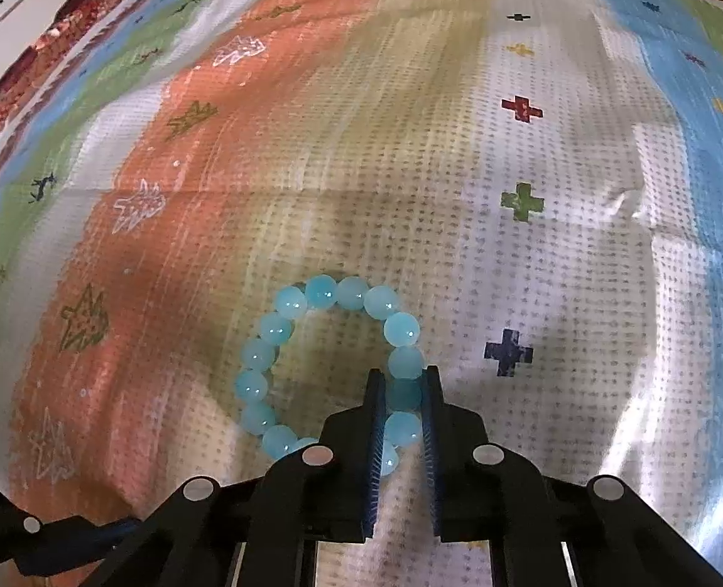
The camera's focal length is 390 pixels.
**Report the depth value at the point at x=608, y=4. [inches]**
8.0 inches

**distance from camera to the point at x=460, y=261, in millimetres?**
131 millimetres

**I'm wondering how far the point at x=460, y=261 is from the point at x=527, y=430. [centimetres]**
6.1 centimetres

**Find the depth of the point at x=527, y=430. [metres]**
0.106 metres

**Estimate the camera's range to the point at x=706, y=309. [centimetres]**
10.4 centimetres

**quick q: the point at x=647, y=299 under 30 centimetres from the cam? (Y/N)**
Y

